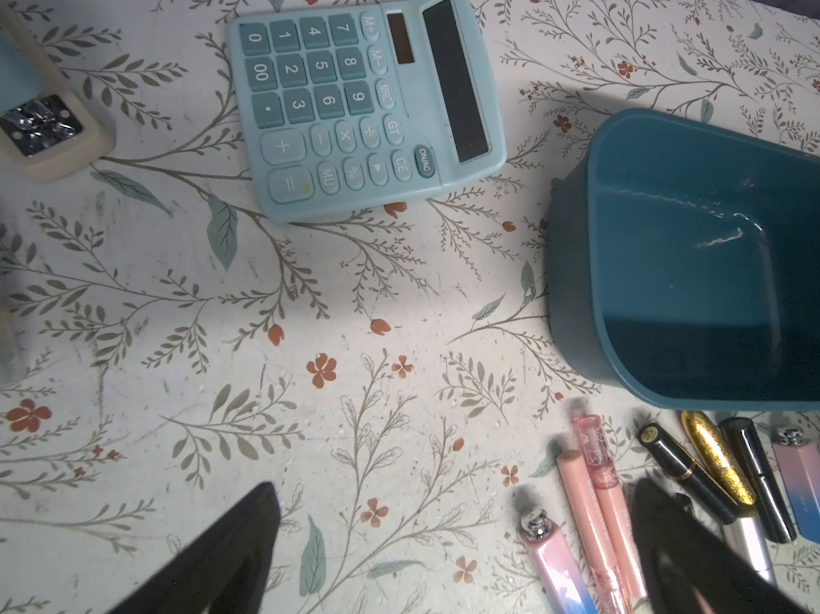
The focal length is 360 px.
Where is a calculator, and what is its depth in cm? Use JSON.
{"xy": [365, 84], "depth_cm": 21.2}
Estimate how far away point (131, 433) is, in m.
0.173
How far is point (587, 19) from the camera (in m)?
0.305
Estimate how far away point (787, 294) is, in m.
0.294
